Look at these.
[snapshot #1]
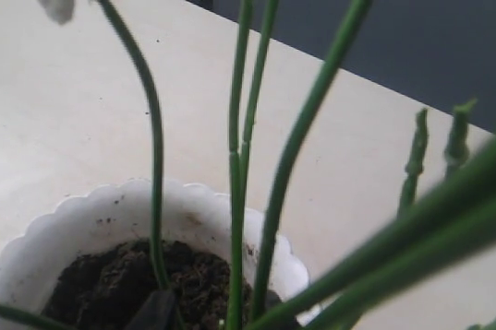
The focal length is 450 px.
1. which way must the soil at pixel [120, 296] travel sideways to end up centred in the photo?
Right.
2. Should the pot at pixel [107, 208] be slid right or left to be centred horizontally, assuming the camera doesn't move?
Right.
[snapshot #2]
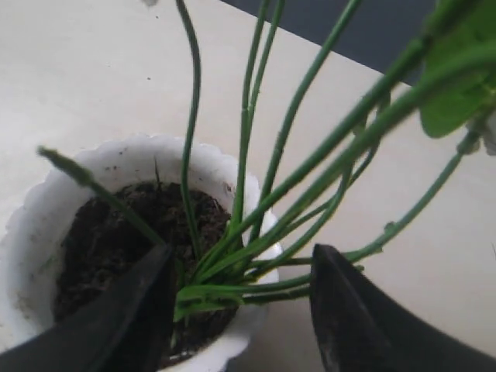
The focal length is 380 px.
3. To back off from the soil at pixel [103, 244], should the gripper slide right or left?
Right.
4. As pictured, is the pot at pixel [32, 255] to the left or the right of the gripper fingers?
Left.
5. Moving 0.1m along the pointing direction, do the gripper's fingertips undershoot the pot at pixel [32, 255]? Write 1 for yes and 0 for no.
0
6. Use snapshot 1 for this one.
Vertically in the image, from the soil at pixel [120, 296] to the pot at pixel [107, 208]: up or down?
Up.
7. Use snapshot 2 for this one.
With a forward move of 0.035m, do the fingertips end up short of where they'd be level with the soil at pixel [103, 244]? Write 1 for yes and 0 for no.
1
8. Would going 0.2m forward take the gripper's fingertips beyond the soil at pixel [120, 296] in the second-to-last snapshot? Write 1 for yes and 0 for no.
1
